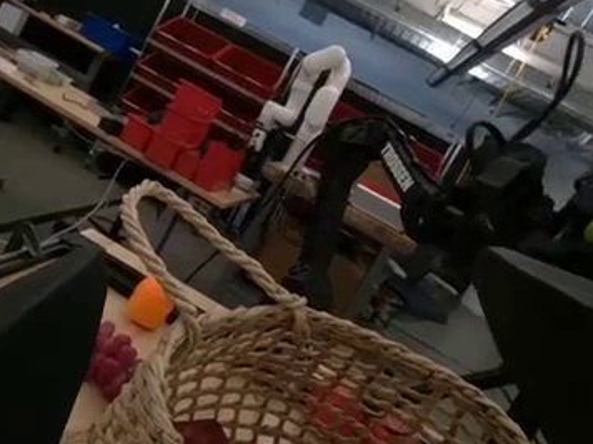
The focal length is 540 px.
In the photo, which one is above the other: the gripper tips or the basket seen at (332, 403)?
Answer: the gripper tips
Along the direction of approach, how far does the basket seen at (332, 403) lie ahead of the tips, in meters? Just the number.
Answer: 0.265
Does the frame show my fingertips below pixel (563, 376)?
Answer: no
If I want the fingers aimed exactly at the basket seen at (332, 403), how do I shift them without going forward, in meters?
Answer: 0.056 to the right, 0.273 down
